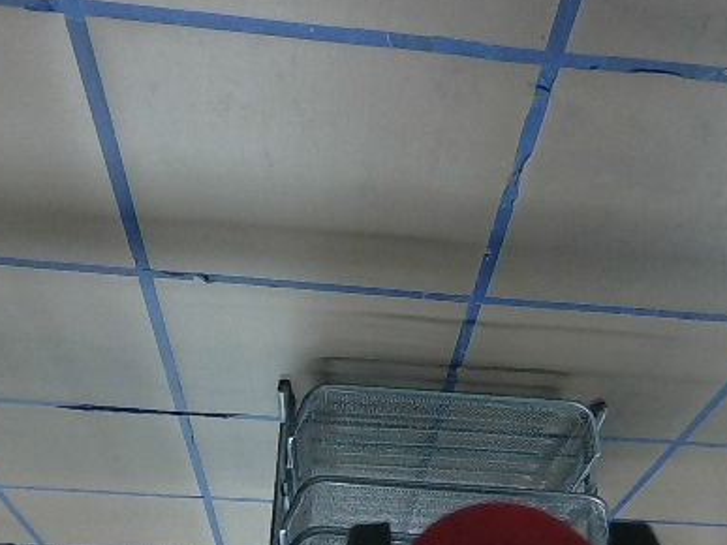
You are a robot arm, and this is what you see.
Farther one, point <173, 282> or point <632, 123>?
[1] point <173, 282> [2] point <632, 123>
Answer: [1] point <173, 282>
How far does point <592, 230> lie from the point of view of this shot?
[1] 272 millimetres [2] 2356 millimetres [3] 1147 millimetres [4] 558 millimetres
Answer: [4] 558 millimetres
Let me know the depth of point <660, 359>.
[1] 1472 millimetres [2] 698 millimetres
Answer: [2] 698 millimetres
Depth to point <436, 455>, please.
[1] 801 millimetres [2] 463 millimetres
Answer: [1] 801 millimetres
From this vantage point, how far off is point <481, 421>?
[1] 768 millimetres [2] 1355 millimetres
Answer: [1] 768 millimetres
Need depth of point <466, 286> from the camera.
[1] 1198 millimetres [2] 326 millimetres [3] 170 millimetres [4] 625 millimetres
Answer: [4] 625 millimetres
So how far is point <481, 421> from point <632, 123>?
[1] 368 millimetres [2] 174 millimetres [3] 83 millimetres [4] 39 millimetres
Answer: [1] 368 millimetres
